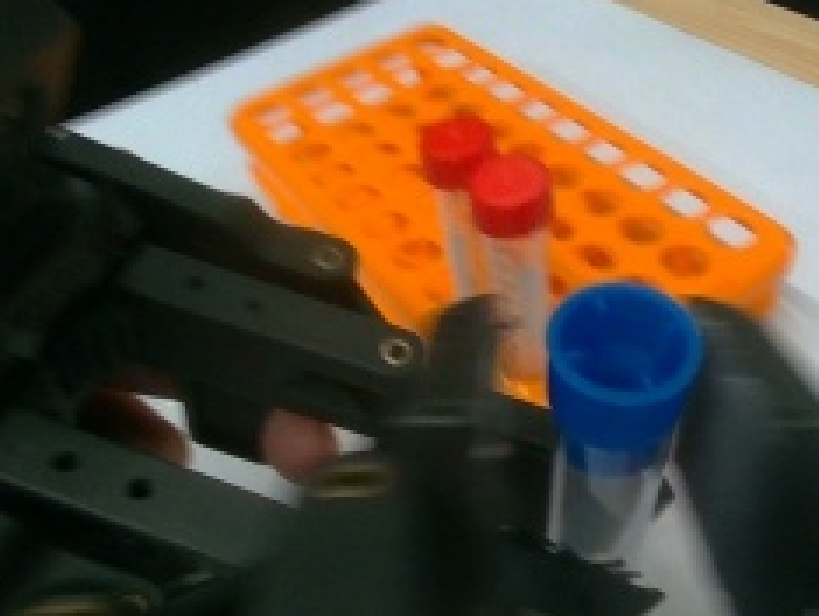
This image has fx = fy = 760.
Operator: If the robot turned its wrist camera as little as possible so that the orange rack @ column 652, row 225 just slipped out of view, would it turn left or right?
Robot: Left
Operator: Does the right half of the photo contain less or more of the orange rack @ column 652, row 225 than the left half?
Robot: More
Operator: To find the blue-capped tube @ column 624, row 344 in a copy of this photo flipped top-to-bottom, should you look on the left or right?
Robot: Right
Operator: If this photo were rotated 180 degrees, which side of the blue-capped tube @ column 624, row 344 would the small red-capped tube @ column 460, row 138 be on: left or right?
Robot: Right
